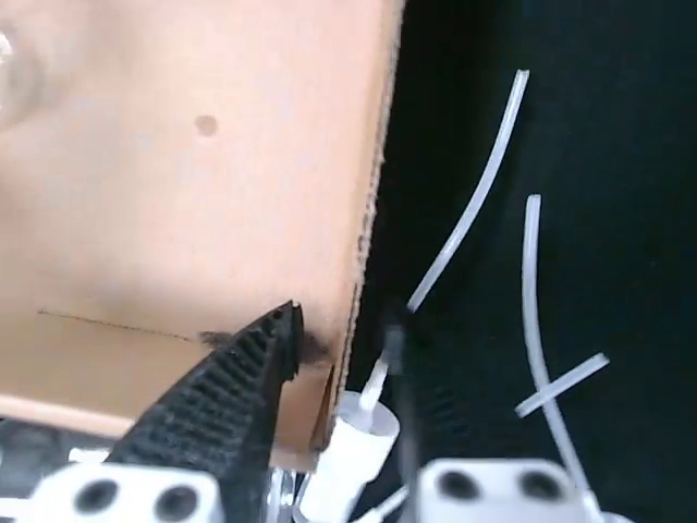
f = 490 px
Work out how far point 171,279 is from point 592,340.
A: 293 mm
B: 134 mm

B

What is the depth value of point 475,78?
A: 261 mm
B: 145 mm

B

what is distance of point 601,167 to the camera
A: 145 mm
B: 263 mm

A

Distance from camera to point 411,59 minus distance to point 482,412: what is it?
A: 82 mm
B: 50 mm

B

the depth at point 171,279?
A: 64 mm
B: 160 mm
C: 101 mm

B

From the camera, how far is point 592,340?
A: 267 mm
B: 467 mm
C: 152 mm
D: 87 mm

C

